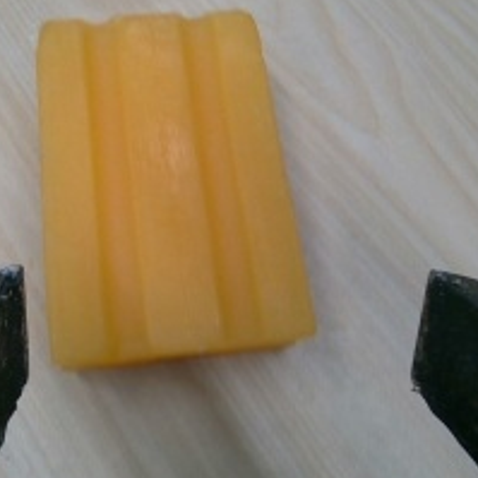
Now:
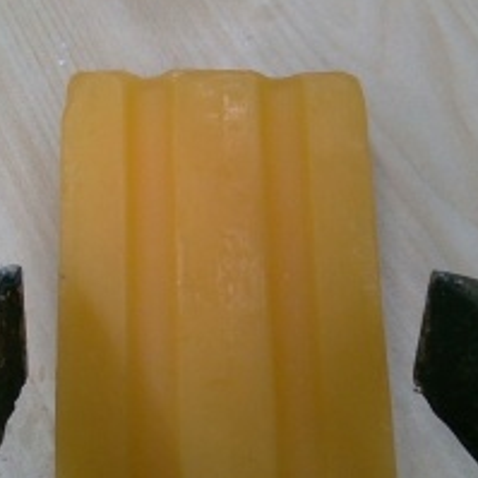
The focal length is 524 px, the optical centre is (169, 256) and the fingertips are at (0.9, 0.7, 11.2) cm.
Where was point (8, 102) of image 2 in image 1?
out of view
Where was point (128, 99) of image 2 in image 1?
[85, 42]
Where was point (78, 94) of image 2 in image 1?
[46, 40]
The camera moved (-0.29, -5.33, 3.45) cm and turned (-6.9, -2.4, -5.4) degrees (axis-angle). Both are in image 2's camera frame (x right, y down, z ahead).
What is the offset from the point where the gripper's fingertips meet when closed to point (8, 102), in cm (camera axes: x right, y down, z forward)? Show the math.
In image 1: out of view, so can't triangulate
Estimated depth ≈ 15.0 cm
Right of the camera = (x - centre x) * depth / focal length = (8 - 169) * 15.0 / 524 = -4.6 cm
Down from the camera = (y - centre y) * depth / focal length = (102 - 256) * 15.0 / 524 = -4.4 cm
From the fingertips = (right, down, depth) - fingertips = (-4.6, -4.4, 15.0) - (0.9, 0.7, 11.2) = (-5.5, -5.1, 3.8) cm
Between the fingers? no
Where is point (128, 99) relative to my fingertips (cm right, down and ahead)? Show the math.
In image 1: (85, 42)
Lens distortion: small
Corrected for the turn = (85, 42) rotated by (6.9, 2.4, 5.4) degrees = (128, -41)
Shift in y = -41 - 99 = -140 px
Pixels from centre = -41 - 256 = -297 px
Depth = (focal length * move down - pixels from centre * move ahead) / shift = (524 * (-5.33) - (-297) * 3.45) / (-140) = (-2792.92 - (-1024.65)) / (-140) = -1768.27 / (-140) = 12.6 cm
Right of the camera = (x - centre x) * depth / focal length = (128 - 169) * 12.6 / 524 = -1.0 cm
Down from the camera = (y - centre y) * depth / focal length = (99 - 256) * 12.6 / 524 = -3.8 cm
From the fingertips = (right, down, depth) - fingertips = (-1.0, -3.8, 12.6) - (0.9, 0.7, 11.2) = (-1.9, -4.5, 1.4) cm
Between the fingers? no
